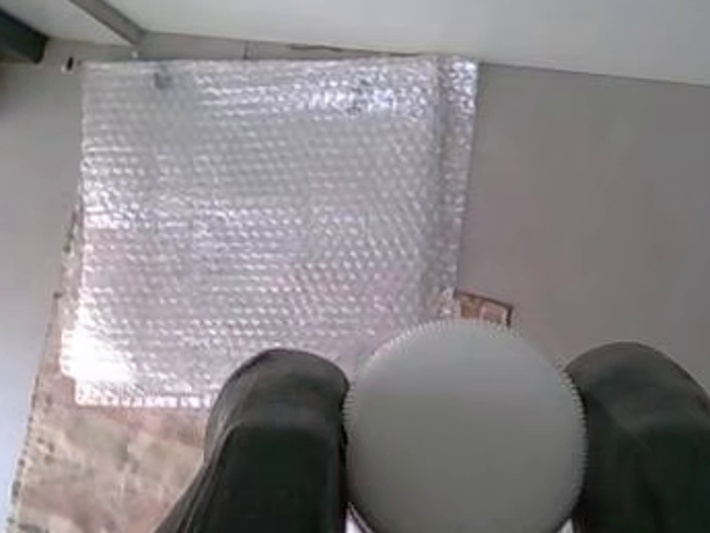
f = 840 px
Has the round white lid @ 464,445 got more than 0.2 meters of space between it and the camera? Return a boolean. False
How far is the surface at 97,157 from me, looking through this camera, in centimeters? 72.6 centimeters
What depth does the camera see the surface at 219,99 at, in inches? 27.6 inches
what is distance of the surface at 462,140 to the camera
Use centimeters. 66.2 centimeters
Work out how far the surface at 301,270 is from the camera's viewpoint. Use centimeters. 67.8 centimeters
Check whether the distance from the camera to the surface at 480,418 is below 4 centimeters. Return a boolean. False
